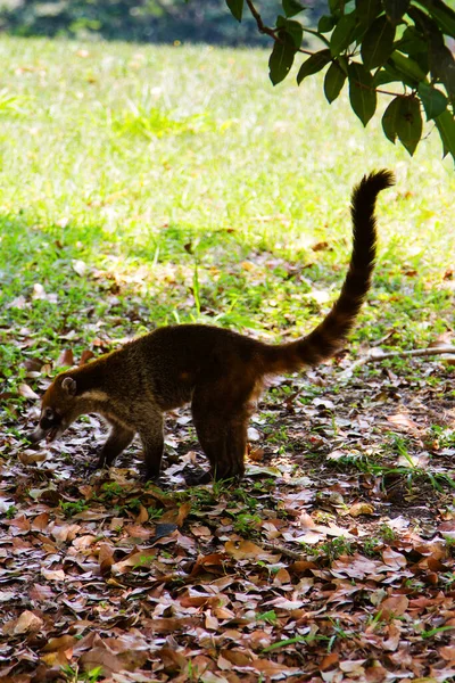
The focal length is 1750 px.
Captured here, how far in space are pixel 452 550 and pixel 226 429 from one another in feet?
6.24

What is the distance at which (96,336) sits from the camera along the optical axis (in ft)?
40.9

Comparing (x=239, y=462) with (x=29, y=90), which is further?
(x=29, y=90)

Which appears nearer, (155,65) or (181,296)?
(181,296)

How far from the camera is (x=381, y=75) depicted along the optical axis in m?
6.27

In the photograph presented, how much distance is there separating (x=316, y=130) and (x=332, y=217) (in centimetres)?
575

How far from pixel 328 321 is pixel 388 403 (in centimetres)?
245

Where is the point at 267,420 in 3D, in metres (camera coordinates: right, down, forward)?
(0.25, 0.48, 10.67)

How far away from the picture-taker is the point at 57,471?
9.48m

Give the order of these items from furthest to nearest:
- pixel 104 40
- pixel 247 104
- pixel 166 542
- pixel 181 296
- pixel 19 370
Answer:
1. pixel 104 40
2. pixel 247 104
3. pixel 181 296
4. pixel 19 370
5. pixel 166 542

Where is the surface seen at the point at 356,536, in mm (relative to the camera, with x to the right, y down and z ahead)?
(577, 872, 7805)

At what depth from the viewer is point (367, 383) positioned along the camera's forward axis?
455 inches

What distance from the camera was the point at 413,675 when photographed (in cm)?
572

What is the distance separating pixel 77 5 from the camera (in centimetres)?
3900

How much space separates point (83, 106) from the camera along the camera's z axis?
23047 mm

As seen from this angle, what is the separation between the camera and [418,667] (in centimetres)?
582

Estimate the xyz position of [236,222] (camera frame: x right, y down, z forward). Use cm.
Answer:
(8, -109, 1595)

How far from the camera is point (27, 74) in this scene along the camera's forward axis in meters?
26.1

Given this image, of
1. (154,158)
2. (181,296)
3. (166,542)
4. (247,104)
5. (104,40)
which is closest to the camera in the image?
(166,542)

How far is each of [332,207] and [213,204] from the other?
4.10ft

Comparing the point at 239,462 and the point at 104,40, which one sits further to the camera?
the point at 104,40

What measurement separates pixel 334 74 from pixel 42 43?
24.8 m

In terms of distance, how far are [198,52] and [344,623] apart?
23876 mm
